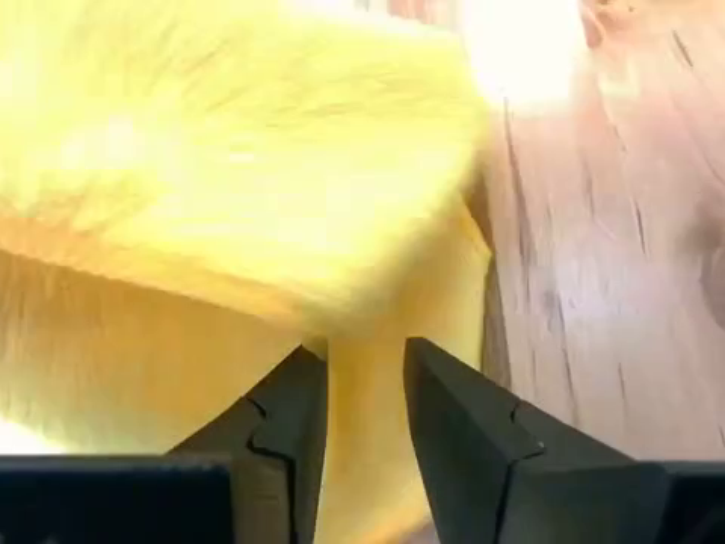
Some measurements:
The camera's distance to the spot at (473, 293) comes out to 17.3 cm.
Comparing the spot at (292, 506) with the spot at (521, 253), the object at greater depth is the spot at (521, 253).
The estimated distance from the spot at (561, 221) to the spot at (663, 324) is 4.6 cm.
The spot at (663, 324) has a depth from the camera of 15.2 cm.
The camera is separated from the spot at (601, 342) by 15.7 cm.
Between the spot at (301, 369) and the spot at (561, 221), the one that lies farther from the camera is the spot at (561, 221).
